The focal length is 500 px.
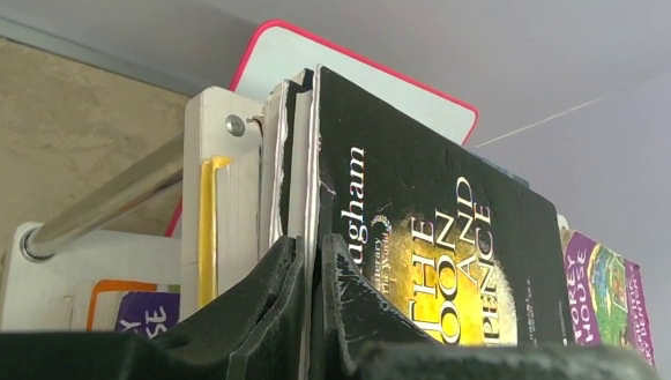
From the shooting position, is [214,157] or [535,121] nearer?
[214,157]

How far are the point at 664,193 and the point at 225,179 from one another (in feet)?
2.79

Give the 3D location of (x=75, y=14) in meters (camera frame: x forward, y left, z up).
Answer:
(0.532, 0.285, 0.192)

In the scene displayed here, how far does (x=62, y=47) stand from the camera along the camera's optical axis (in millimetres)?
562

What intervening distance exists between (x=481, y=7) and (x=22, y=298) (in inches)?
22.37

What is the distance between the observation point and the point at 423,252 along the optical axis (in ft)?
0.67

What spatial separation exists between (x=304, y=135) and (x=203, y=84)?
0.57 meters

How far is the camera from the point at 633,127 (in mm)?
863

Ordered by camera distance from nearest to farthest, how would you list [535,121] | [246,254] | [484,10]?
1. [246,254]
2. [484,10]
3. [535,121]

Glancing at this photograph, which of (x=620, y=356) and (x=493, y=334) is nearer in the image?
(x=620, y=356)

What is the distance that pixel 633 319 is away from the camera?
0.42 meters

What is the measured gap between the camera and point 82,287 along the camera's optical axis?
38.5cm

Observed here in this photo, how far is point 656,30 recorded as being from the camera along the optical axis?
69.0 centimetres

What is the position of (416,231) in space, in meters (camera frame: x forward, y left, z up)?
(0.203, -0.033, -0.017)

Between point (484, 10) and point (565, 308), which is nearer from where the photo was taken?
point (565, 308)

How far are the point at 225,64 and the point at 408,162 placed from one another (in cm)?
50.7

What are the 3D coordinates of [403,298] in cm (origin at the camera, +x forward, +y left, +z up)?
(18.8, -2.6, -4.0)

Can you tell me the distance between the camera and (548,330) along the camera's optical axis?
280 millimetres

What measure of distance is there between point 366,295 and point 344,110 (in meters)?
0.10

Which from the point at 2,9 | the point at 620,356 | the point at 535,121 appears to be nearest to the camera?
the point at 620,356

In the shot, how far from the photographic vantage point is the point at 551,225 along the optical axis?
1.027 ft

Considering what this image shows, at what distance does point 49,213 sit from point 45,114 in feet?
0.35

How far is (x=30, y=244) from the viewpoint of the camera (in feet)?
1.37
